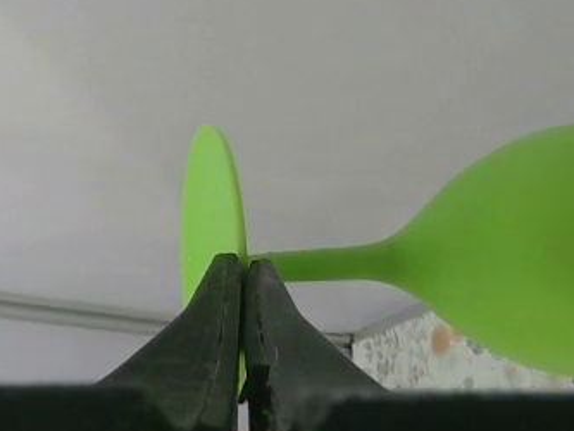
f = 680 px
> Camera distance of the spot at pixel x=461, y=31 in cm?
About 38.2 centimeters.
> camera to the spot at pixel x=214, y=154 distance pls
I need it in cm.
About 16.9 centimeters.
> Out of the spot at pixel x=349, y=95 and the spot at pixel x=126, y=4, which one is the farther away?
The spot at pixel x=349, y=95.
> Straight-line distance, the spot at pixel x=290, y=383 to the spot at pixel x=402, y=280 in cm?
About 11.7 centimeters.
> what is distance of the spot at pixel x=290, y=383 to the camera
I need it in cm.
About 8.2 centimeters.
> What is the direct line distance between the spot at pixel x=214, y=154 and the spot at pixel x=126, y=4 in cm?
About 23.1 centimeters.
